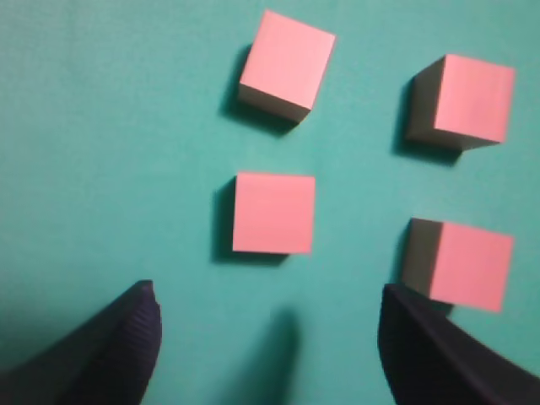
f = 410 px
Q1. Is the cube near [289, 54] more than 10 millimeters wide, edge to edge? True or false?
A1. true

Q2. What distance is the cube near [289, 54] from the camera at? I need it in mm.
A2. ~164 millimeters

